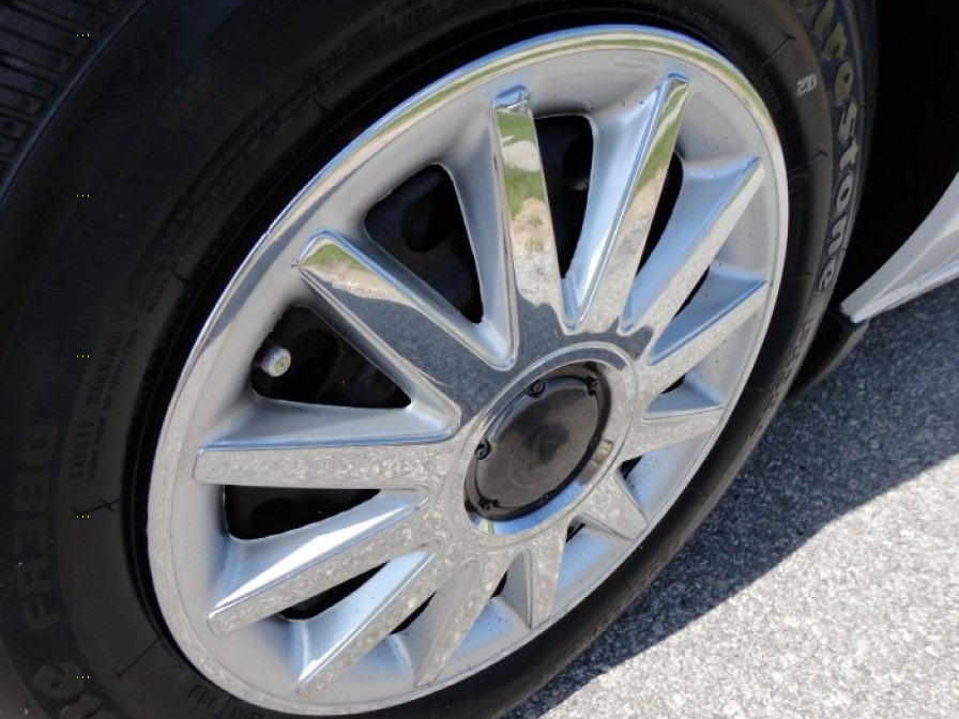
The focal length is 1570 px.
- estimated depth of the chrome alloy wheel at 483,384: 81.0 cm
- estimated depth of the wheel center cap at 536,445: 86.6 cm
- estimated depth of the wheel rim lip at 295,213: 71.6 cm
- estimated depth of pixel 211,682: 84.7 cm
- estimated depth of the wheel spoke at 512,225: 77.6 cm
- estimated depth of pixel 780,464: 120.1 cm
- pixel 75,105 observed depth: 66.6 cm
